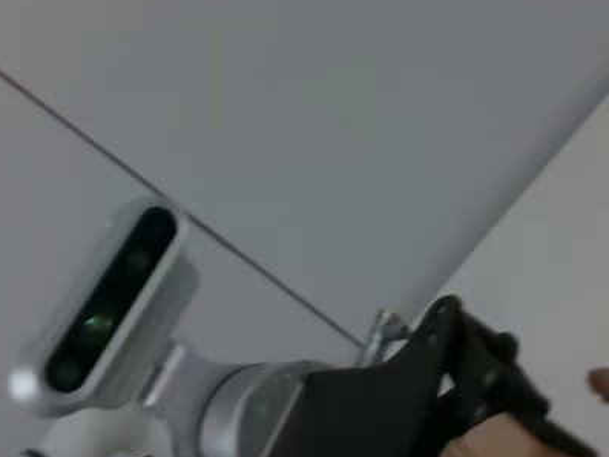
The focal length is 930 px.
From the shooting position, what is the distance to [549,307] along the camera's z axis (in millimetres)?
673

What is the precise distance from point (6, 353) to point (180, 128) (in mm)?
234

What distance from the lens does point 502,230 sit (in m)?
0.786

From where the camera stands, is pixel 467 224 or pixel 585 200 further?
pixel 467 224

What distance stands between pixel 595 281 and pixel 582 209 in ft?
0.278

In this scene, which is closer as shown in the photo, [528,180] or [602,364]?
[602,364]

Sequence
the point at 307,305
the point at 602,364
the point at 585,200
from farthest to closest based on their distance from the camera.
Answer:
the point at 307,305, the point at 585,200, the point at 602,364

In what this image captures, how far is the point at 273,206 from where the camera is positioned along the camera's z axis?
0.782 m

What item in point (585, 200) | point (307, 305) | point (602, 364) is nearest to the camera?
point (602, 364)

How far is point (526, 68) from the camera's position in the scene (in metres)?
0.800

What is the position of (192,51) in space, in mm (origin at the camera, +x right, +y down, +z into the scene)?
(-89, -141, 732)

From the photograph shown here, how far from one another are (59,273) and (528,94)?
1.395ft

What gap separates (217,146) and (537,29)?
0.952 ft

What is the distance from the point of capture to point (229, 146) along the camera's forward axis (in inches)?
29.89

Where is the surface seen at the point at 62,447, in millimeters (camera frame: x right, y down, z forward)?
(-123, 111, 476)

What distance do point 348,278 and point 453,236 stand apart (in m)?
0.101

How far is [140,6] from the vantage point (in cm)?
71.3

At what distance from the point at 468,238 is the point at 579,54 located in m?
0.185

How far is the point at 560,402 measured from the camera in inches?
23.78

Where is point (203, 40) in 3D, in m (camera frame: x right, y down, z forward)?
(-0.080, -0.149, 0.732)

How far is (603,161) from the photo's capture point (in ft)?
2.402

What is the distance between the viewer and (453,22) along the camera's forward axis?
0.774 metres
